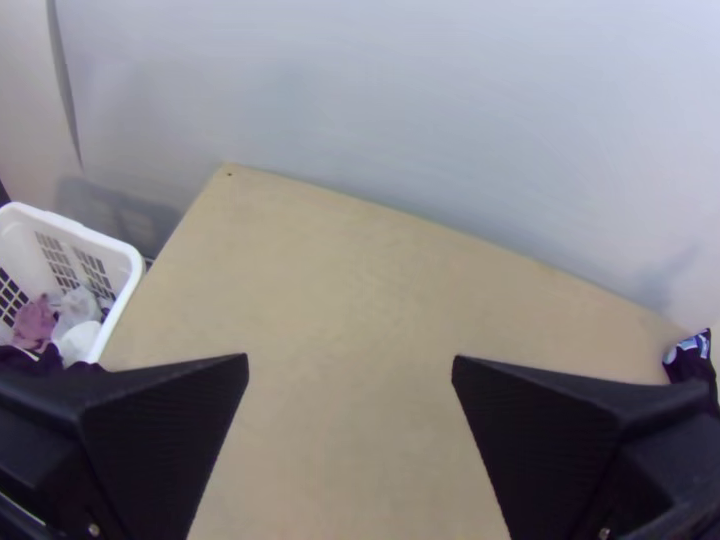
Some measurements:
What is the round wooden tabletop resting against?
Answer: The tabletop isn't round; it has straight edges and a corner.
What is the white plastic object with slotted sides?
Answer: A basket
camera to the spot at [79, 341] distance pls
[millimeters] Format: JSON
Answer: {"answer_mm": 407}
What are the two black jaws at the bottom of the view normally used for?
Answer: Gripping and picking up objects
